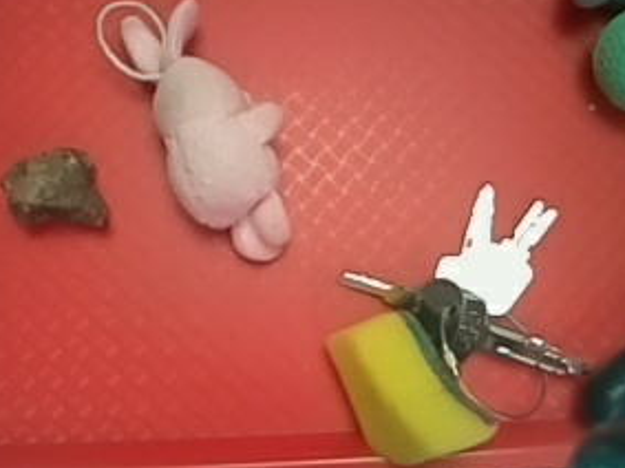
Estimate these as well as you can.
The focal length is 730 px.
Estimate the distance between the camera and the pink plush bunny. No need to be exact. It's about 282 mm away.
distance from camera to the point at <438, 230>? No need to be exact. Estimated at 306 mm.
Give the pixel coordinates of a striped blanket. There isn't a striped blanket in this view.
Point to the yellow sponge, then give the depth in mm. <409, 383>, 269 mm
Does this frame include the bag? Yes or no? No.
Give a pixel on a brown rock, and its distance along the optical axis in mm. <54, 188>, 288 mm
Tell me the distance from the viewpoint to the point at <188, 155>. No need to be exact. Estimated at 283 mm.
